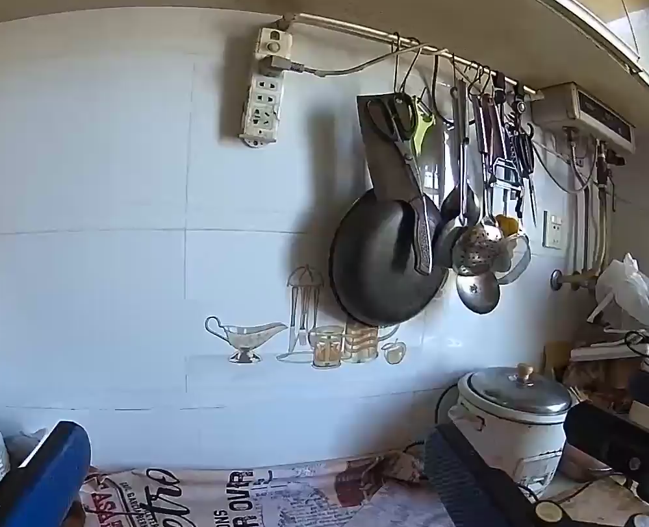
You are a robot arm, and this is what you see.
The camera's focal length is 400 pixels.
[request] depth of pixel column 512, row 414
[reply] 59.1 cm
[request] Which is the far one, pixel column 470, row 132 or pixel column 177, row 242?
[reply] Pixel column 470, row 132
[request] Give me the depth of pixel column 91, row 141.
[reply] 51.7 cm
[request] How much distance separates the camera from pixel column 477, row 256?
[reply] 69.6 cm
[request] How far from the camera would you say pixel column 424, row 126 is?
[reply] 63.3 cm
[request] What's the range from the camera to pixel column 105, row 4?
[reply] 48.3 cm
